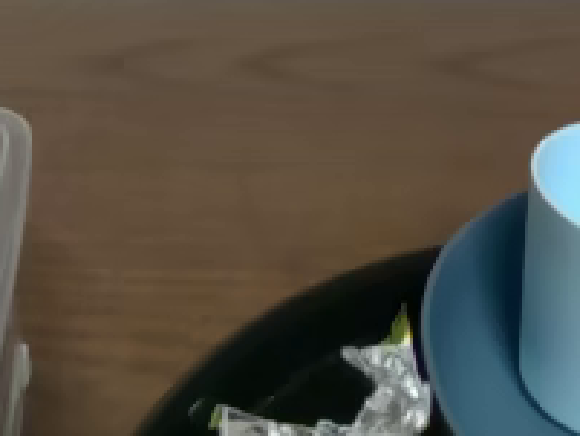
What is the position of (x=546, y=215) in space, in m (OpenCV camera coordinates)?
(0.073, -0.001, 0.277)

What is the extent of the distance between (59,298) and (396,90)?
23.1cm

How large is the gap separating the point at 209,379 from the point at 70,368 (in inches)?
2.30

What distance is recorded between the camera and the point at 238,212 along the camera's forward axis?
0.415 meters

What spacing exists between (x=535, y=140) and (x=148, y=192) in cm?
19.6

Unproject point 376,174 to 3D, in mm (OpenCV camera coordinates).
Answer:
(40, -21, 444)

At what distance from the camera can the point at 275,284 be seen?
0.379m

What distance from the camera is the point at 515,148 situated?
0.469m

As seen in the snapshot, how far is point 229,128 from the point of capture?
47.1 centimetres

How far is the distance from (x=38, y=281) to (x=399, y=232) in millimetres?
153

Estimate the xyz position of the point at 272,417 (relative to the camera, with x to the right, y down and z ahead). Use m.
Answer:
(-0.006, 0.065, 0.313)

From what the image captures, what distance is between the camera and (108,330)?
0.351 metres

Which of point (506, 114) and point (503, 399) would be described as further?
point (506, 114)

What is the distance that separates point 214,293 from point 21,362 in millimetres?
87

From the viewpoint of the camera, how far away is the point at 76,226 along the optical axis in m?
0.401

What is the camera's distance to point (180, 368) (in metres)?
0.339

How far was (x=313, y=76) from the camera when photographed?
521mm

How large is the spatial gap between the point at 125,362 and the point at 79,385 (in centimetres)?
1.9

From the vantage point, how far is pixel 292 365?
32.9cm
